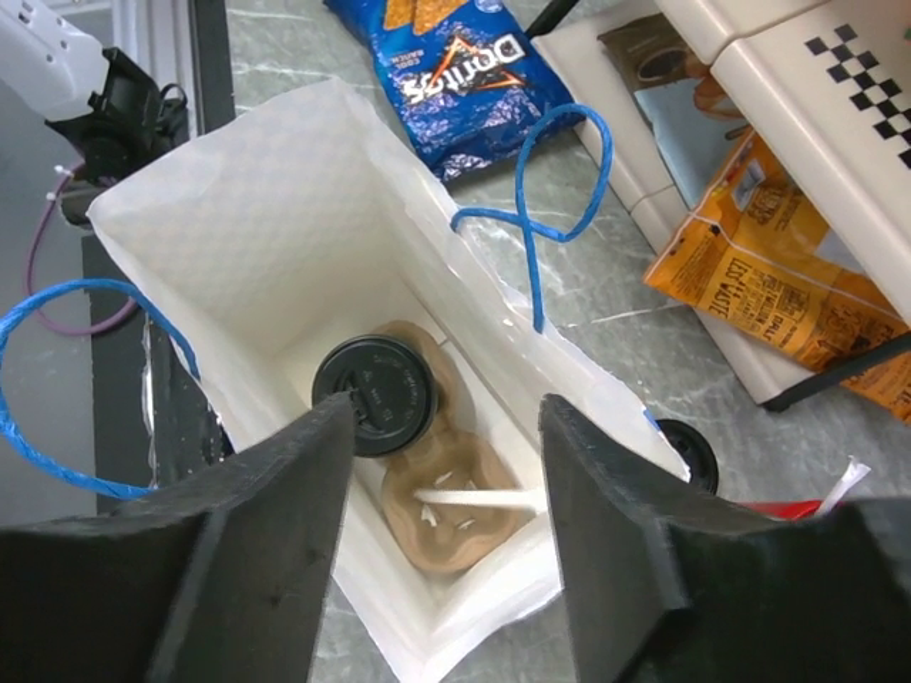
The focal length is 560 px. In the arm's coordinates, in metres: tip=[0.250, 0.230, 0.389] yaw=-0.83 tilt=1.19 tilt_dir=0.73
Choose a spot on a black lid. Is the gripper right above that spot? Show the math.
Black lid: pixel (387, 377)
Spot straight below the gripper: (458, 485)
Error right in the image ≈ -0.050 m
Error up in the image ≈ 0.067 m
Image right, in the arm's axes = (cos(yaw), sin(yaw)) = (cos(-0.83), sin(-0.83)) = (0.675, -0.738)
Image up, in the arm's axes = (-sin(yaw), cos(yaw)) = (0.738, 0.675)
Move = error right × image right + error up × image up = -0.050 × (0.675, -0.738) + 0.067 × (0.738, 0.675) = (0.016, 0.082) m
Goal = tip + move = (0.250, 0.230) + (0.016, 0.082) = (0.266, 0.312) m
Distance to move = √(0.016² + 0.082²) = 0.084 m
Lined up (within 0.02 m)? 0.084 ≥ 0.02, so no
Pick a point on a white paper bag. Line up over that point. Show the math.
White paper bag: pixel (289, 234)
Spot straight below the gripper: (458, 485)
Error right in the image ≈ -0.111 m
Error up in the image ≈ 0.151 m
Image right, in the arm's axes = (cos(yaw), sin(yaw)) = (cos(-0.83), sin(-0.83)) = (0.675, -0.738)
Image up, in the arm's axes = (-sin(yaw), cos(yaw)) = (0.738, 0.675)
Move = error right × image right + error up × image up = -0.111 × (0.675, -0.738) + 0.151 × (0.738, 0.675) = (0.037, 0.184) m
Goal = tip + move = (0.250, 0.230) + (0.037, 0.184) = (0.287, 0.414) m
Distance to move = √(0.037² + 0.184²) = 0.188 m
Lined up before moving (within 0.02 m)? 0.188 ≥ 0.02, so no
